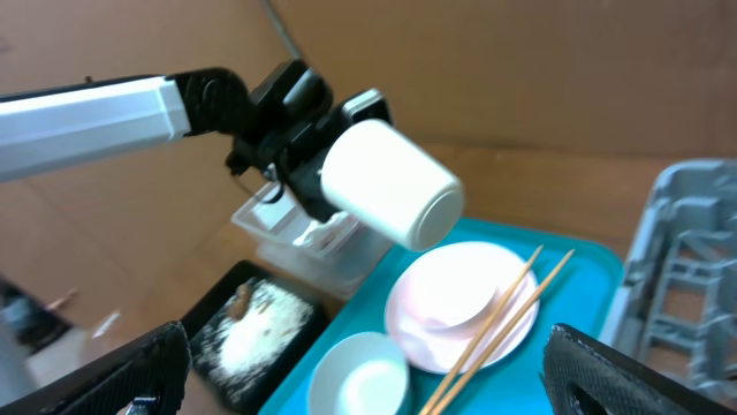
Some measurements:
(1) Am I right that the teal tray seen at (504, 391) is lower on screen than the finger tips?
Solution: Yes.
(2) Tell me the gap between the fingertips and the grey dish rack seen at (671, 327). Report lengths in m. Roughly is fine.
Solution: Approximately 0.37 m.
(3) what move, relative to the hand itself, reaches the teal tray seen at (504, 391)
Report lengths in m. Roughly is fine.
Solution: About 0.14 m right, 0.25 m down and 0.19 m forward.
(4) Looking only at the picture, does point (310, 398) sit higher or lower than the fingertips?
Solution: Point (310, 398) is lower in the picture.
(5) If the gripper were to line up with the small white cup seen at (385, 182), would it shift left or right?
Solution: Right.
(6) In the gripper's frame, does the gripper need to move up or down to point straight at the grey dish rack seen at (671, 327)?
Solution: For pointing at the grey dish rack seen at (671, 327), the required vertical shift in the gripper's frame is down.
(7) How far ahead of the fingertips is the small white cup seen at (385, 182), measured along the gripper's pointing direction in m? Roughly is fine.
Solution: About 0.15 m.
